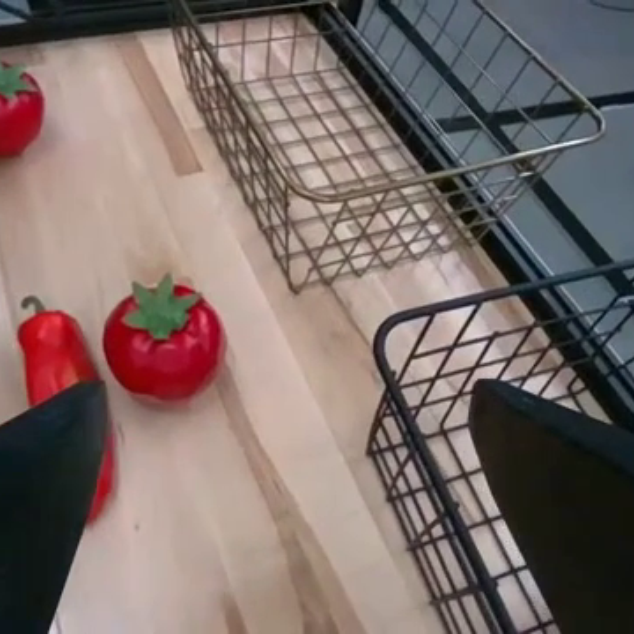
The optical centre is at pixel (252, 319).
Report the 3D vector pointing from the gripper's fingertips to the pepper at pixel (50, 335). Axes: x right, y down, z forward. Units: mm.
(-124, -5, 220)
